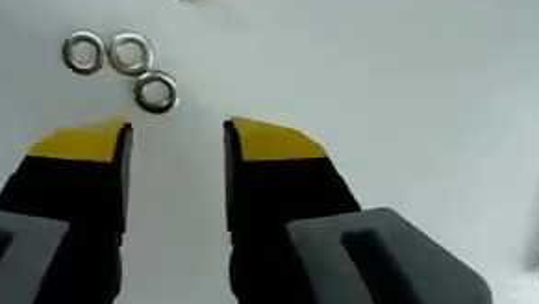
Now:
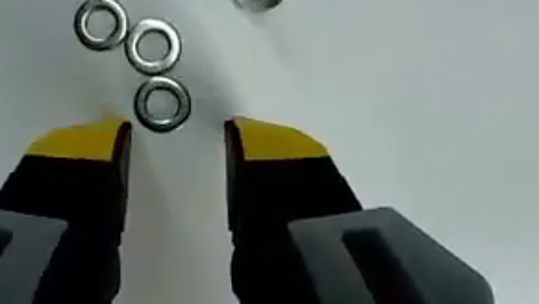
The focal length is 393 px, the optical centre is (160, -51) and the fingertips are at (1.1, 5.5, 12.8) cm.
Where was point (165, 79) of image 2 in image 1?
[152, 73]
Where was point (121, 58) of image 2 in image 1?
[109, 70]
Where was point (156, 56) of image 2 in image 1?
[136, 59]
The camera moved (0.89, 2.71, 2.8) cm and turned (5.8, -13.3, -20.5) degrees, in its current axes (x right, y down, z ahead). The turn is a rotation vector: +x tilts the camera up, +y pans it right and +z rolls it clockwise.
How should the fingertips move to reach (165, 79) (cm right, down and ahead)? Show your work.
Match in image 1: (152, 73)
Lens distortion: small
Corrected for the turn = (152, 73) rotated by (-5.8, 13.3, 20.5) degrees = (191, 124)
Disparity in y = 124 − 79 = 45 px
Pixels from centre = 124 − (-51) = 175 px
Depth = (focal length × move down − pixels from centre × move ahead) ÷ disparity = (393 × 2.71 − 175 × 2.8) ÷ 45 = (1065.03 − 490) ÷ 45 = 575.03 ÷ 45 = 12.8 cm
Right of the camera = (x − centre x) × depth ÷ focal length = (165 − 160) × 12.8 ÷ 393 = 0.2 cm
Down from the camera = (y − centre y) × depth ÷ focal length = (79 − (-51)) × 12.8 ÷ 393 = 4.2 cm
From the fingertips = (right, down, depth) − fingertips = (0.2, 4.2, 12.8) − (1.1, 5.5, 12.8) = (-0.9, -1.3, 0.0) cm
Between the fingers? maybe
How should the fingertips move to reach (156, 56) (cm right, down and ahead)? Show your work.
Match in image 1: (136, 59)
Lens distortion: small
Corrected for the turn = (136, 59) rotated by (-5.8, 13.3, 20.5) degrees = (181, 103)
Disparity in y = 103 − 56 = 47 px
Pixels from centre = 103 − (-51) = 154 px
Depth = (focal length × move down − pixels from centre × move ahead) ÷ disparity = (393 × 2.71 − 154 × 2.8) ÷ 47 = (1065.03 − 431.2) ÷ 47 = 633.83 ÷ 47 = 13.5 cm
Right of the camera = (x − centre x) × depth ÷ focal length = (156 − 160) × 13.5 ÷ 393 = -0.1 cm
Down from the camera = (y − centre y) × depth ÷ focal length = (56 − (-51)) × 13.5 ÷ 393 = 3.7 cm
From the fingertips = (right, down, depth) − fingertips = (-0.1, 3.7, 13.5) − (1.1, 5.5, 12.8) = (-1.2, -1.8, 0.7) cm
Between the fingers? maybe
